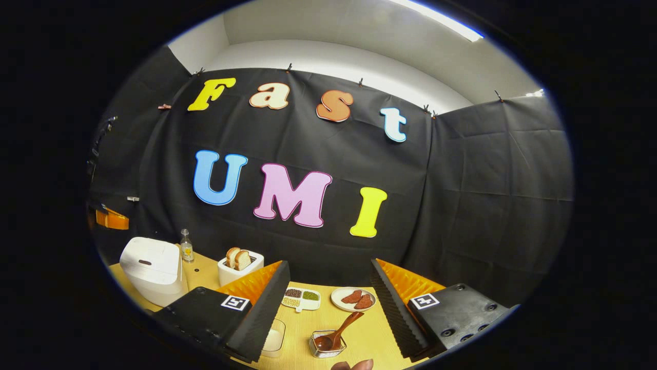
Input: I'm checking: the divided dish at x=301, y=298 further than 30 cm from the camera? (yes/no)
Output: Yes
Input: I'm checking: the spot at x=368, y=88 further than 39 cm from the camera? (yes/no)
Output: Yes
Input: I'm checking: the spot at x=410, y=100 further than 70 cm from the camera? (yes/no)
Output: Yes
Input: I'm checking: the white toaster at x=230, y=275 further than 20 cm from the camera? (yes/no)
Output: Yes
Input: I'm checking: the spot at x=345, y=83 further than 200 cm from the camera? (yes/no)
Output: No
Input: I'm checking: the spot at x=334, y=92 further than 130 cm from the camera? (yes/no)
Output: No
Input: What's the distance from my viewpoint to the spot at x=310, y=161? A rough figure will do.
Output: Approximately 81 cm
